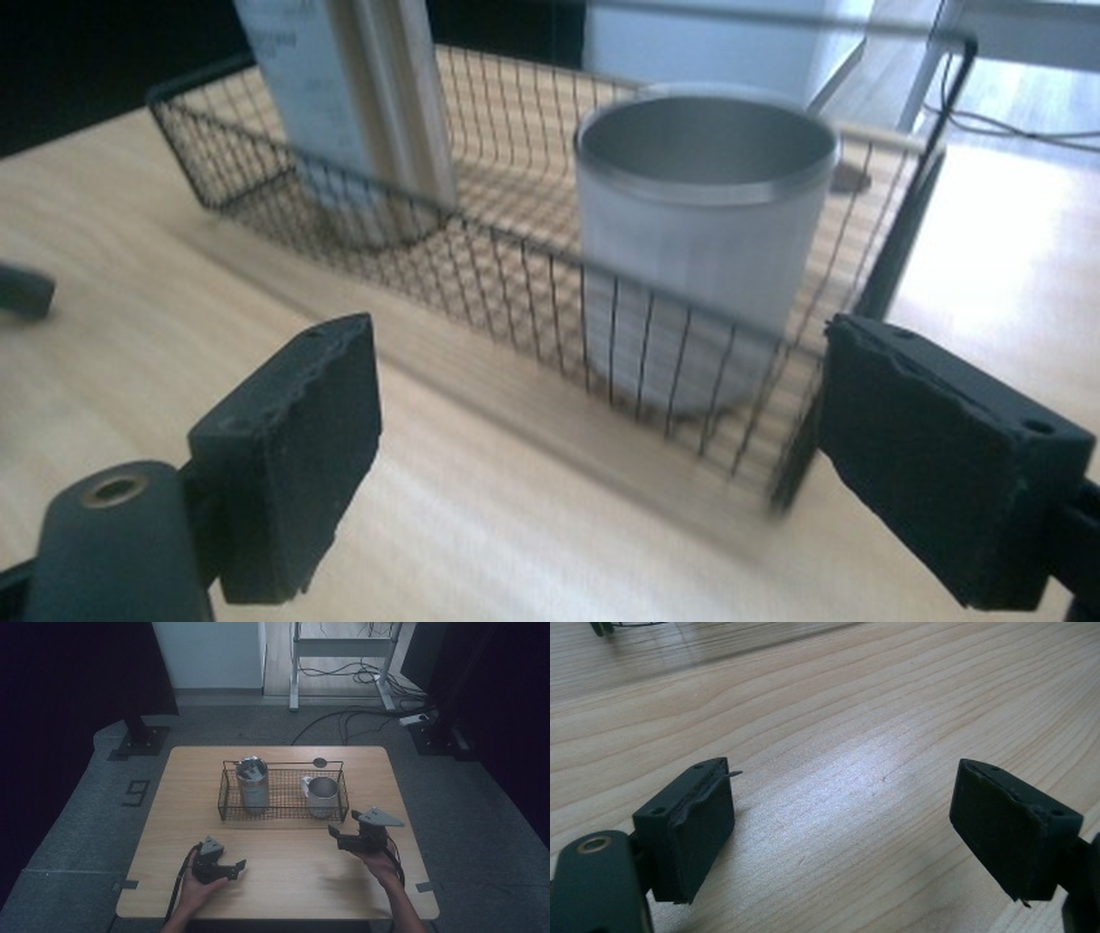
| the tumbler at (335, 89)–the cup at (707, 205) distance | 189 millimetres. |
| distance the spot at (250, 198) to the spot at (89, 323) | 124 millimetres. |
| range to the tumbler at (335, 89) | 263 millimetres. |
